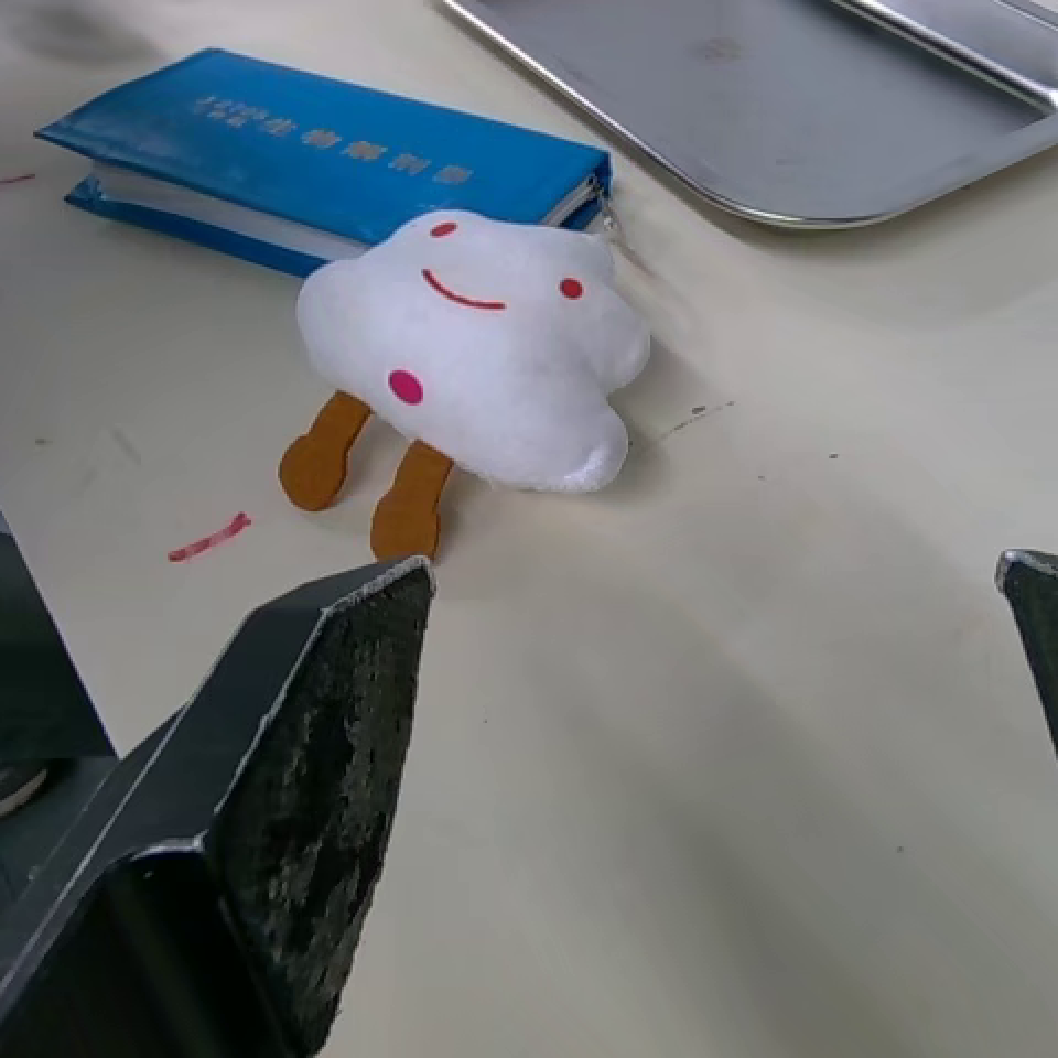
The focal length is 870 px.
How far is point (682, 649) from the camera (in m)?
0.192
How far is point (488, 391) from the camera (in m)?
0.192
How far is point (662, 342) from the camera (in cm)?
25.2
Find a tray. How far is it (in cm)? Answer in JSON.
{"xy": [926, 89], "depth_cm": 35.7}
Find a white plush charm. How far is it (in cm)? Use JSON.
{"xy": [481, 331], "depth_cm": 19.3}
